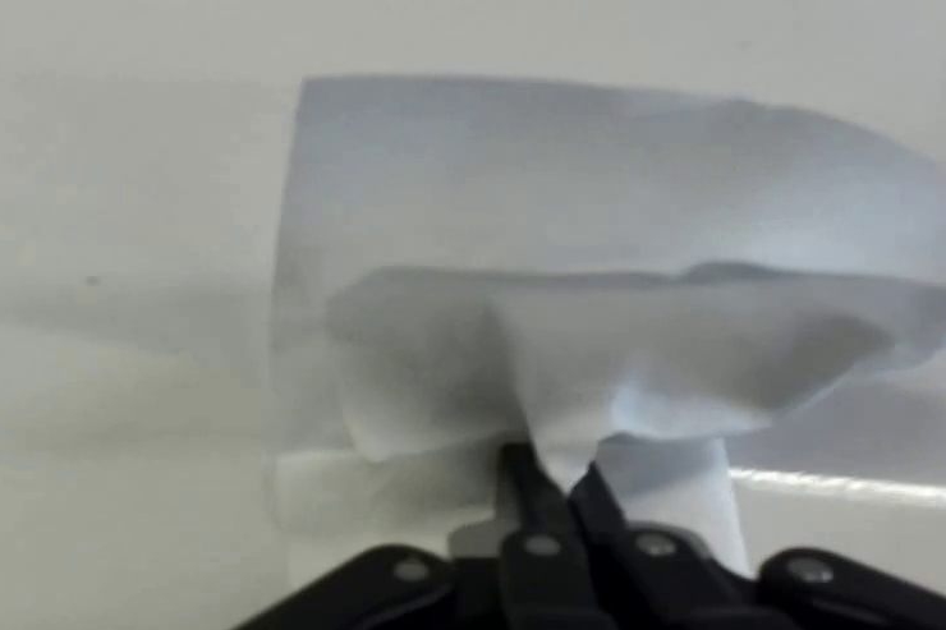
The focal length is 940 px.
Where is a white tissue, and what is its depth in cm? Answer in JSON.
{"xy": [593, 266], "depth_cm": 15.6}
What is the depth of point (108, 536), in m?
0.165
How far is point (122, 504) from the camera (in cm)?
16.5
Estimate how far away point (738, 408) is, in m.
0.169
